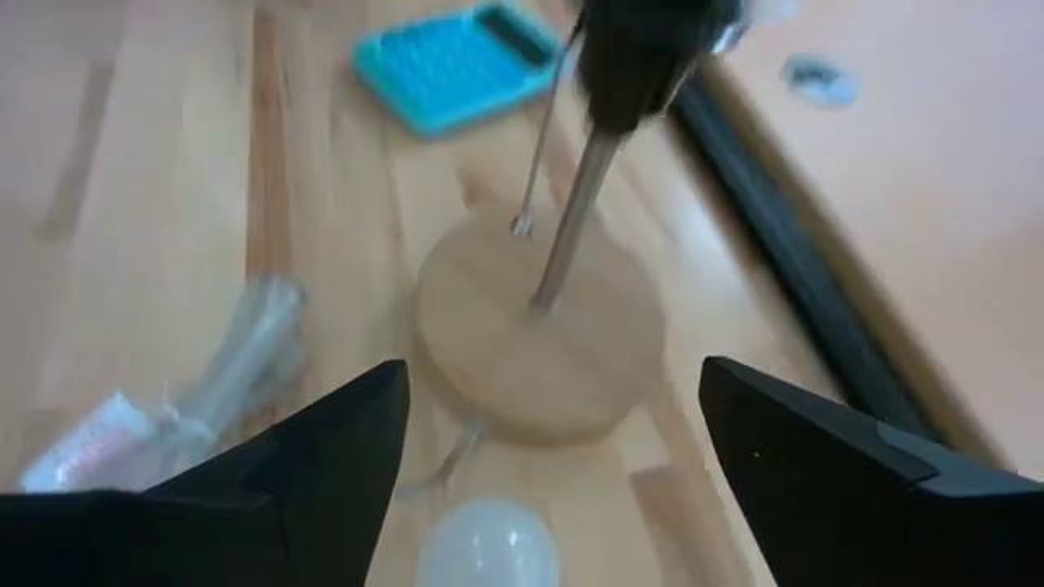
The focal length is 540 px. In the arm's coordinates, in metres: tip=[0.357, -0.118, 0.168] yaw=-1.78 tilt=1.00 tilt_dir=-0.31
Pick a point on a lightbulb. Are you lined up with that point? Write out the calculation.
Lightbulb: pixel (486, 548)
Spot straight below the gripper: (484, 541)
Gap right in the image ≈ 0.000 m
Gap up in the image ≈ -0.002 m
Image right, in the arm's axes = (cos(yaw), sin(yaw)) = (cos(-1.78), sin(-1.78)) = (-0.208, -0.978)
Image up, in the arm's axes = (-sin(yaw), cos(yaw)) = (0.978, -0.208)
Move = gap right × image right + gap up × image up = 0.000 × (-0.208, -0.978) + (-0.002) × (0.978, -0.208) = (-0.002, 0.000) m
Goal = tip + move = (0.357, -0.118) + (-0.002, 0.000) = (0.355, -0.118) m
Length of the move = √((-0.002)² + 0.000²) = 0.002 m
Lined up (within 0.02 m)? 0.002 < 0.02, so yes
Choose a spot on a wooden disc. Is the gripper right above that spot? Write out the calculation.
Wooden disc: pixel (539, 346)
Spot straight below the gripper: (484, 541)
Gap right in the image ≈ 0.023 m
Gap up in the image ≈ 0.094 m
Image right, in the arm's axes = (cos(yaw), sin(yaw)) = (cos(-1.78), sin(-1.78)) = (-0.208, -0.978)
Image up, in the arm's axes = (-sin(yaw), cos(yaw)) = (0.978, -0.208)
Move = gap right × image right + gap up × image up = 0.023 × (-0.208, -0.978) + 0.094 × (0.978, -0.208) = (0.087, -0.042) m
Goal = tip + move = (0.357, -0.118) + (0.087, -0.042) = (0.444, -0.160) m
Length of the move = √(0.087² + (-0.042)²) = 0.097 m
Lined up (within 0.02 m)? 0.097 ≥ 0.02, so no
